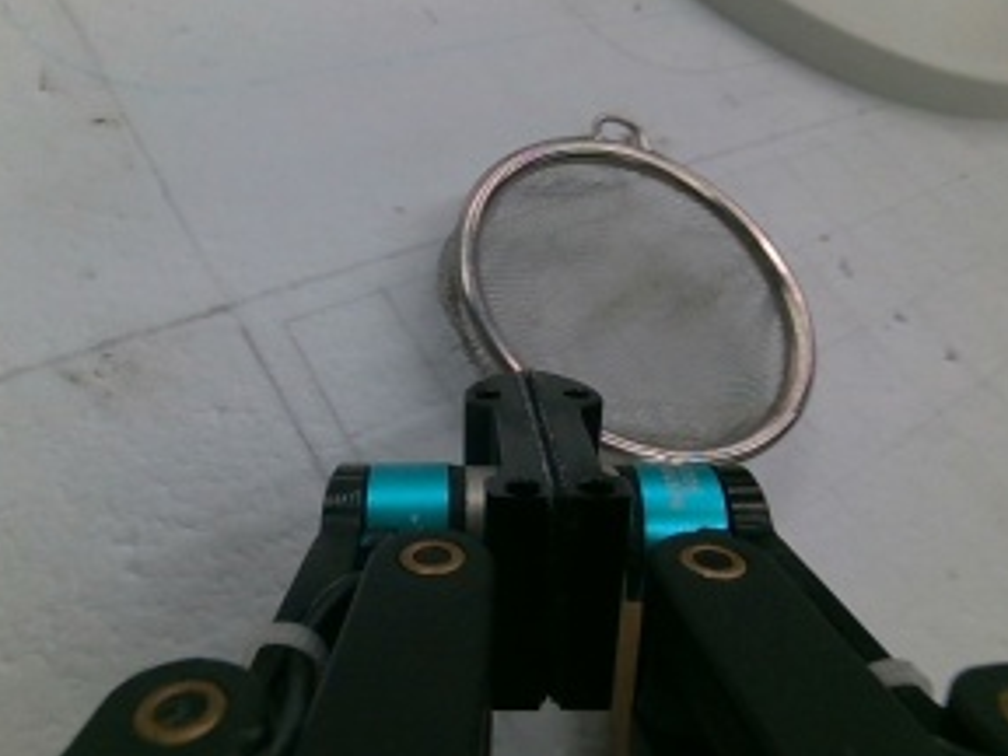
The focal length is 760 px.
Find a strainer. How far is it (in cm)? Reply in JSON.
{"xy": [617, 285], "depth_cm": 15.8}
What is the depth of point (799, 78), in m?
0.219
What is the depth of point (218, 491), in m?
0.114
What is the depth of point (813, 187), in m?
0.194
